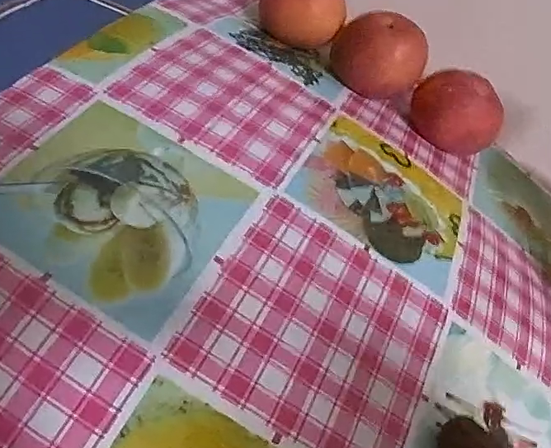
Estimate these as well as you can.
- how far between the spot at pixel (135, 228) and the spot at pixel (375, 84)
Use centimetres. Number only.
= 24.4
- The spot at pixel (135, 228) further away than the spot at pixel (375, 84)?
= No.
- Can you tell how far the spot at pixel (293, 36) is from the camera, in centimetres? Number only.
= 40.5
- Of the spot at pixel (146, 22) and the spot at pixel (102, 137), which one is farther from the camera?
= spot at pixel (146, 22)
- If I'm looking through this camera, how far away is the spot at pixel (227, 86), in centimetres? Number only.
= 33.6
- How far does the spot at pixel (94, 226) lie from the point of view of this shot, in centimetres? Number only.
= 23.1
- How far is the spot at pixel (146, 22) located from the spot at pixel (102, 137), in centimetres? Number only.
= 13.7
